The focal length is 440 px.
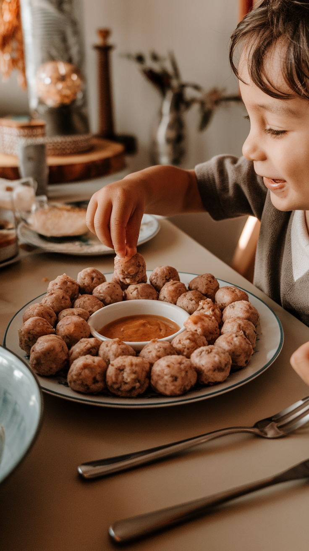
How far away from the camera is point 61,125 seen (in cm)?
183

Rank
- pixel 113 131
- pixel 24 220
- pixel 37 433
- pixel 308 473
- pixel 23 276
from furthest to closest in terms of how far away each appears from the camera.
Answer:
pixel 113 131, pixel 24 220, pixel 23 276, pixel 308 473, pixel 37 433

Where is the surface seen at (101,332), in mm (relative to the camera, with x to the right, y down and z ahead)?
(-71, 76, 592)

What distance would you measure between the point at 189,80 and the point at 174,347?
82.8 inches

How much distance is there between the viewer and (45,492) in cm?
39

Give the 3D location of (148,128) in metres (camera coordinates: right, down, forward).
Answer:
(-0.03, -0.84, 2.54)

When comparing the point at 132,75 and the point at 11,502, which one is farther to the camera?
the point at 132,75

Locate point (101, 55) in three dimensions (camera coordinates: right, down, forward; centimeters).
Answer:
(-27, -111, 224)

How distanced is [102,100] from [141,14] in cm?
51

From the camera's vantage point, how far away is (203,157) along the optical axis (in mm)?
2348

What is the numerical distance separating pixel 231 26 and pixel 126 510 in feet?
7.09

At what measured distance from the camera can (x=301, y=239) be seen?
859 millimetres

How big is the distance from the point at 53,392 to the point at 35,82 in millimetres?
1638

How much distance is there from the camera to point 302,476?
40 centimetres

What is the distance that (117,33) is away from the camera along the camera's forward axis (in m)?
2.46

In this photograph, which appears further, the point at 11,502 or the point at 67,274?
the point at 67,274

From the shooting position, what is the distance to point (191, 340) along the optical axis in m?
0.52

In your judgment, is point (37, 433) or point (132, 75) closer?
point (37, 433)

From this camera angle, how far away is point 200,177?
1.03 m

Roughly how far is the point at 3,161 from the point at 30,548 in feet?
4.89

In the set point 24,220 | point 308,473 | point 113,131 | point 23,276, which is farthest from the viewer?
point 113,131

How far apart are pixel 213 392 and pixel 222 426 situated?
0.12ft

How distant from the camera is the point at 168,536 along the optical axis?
1.16 ft
